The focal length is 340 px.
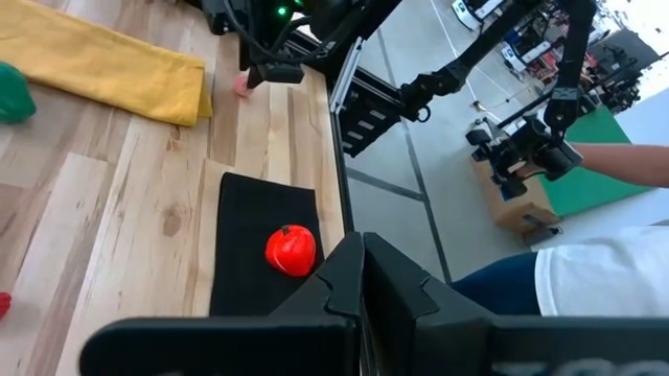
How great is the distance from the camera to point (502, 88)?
16.137 ft

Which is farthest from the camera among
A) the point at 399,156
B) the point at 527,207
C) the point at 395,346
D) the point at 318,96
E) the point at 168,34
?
the point at 527,207

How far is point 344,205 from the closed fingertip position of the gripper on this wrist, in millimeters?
456

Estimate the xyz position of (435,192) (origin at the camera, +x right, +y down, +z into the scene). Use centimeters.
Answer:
(77.2, 1.2, 264.9)

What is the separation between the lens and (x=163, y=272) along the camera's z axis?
34.5cm

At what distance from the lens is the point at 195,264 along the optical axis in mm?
370

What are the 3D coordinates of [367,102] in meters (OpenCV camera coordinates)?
(0.074, -0.211, 0.809)

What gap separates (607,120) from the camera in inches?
115.98

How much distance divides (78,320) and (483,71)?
5.577 m

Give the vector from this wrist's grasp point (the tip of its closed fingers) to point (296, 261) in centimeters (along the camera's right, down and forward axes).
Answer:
(-5.7, 6.3, 28.7)

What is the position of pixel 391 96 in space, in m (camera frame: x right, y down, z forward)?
(0.138, -0.237, 0.849)

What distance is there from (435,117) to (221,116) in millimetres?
3218

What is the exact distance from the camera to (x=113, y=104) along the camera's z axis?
1.300 feet

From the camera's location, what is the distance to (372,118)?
2.786 ft

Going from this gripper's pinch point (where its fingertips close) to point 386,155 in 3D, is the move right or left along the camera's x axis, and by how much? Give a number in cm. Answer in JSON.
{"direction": "right", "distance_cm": 35.2}

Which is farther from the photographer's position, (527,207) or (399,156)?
(527,207)

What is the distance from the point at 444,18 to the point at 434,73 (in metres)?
5.051

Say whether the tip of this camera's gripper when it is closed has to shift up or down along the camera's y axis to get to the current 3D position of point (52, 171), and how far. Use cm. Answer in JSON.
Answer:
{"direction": "up", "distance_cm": 3.8}

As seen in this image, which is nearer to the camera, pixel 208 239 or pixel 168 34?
pixel 208 239

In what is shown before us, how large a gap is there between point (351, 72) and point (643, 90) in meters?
3.761

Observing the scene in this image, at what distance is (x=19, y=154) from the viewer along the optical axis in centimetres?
31.9

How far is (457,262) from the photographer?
2.344m

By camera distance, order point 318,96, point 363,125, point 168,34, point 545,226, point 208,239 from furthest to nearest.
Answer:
1. point 545,226
2. point 363,125
3. point 318,96
4. point 168,34
5. point 208,239

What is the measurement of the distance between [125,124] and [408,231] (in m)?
1.939

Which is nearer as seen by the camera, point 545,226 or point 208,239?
point 208,239

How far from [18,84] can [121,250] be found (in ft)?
0.590

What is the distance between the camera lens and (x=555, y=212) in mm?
2905
